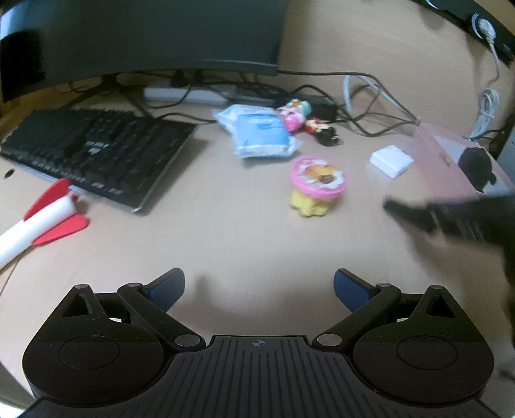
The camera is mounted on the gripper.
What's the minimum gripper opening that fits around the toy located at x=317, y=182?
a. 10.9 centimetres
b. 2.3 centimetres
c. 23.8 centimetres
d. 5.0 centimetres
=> d. 5.0 centimetres
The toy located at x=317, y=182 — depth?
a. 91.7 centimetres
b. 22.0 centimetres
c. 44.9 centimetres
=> b. 22.0 centimetres
